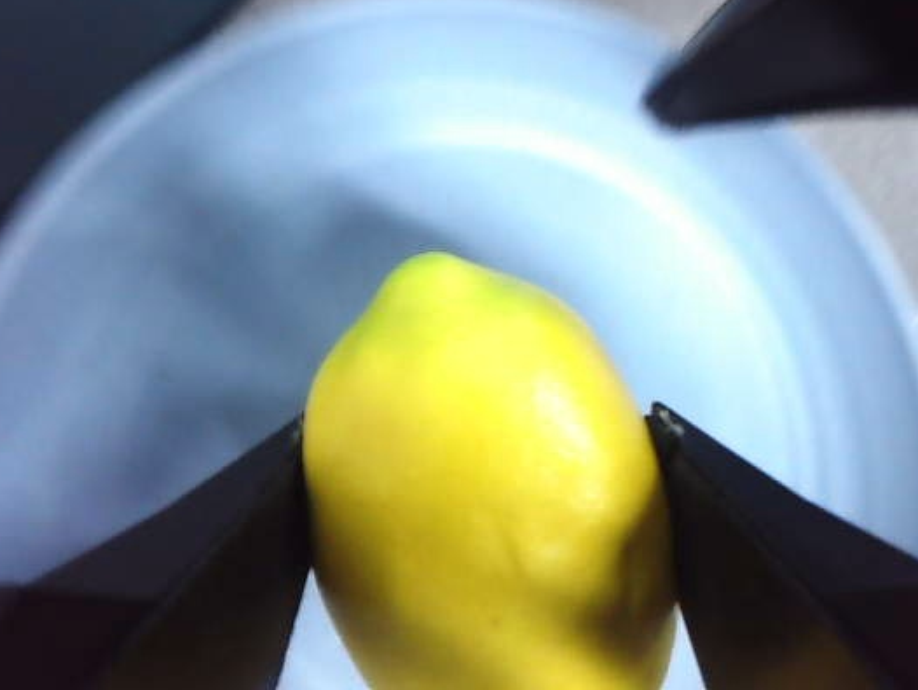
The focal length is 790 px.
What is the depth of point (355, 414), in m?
0.109
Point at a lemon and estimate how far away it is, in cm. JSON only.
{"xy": [493, 549], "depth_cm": 9.8}
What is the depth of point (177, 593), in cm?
7.9
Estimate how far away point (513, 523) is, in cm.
9.9
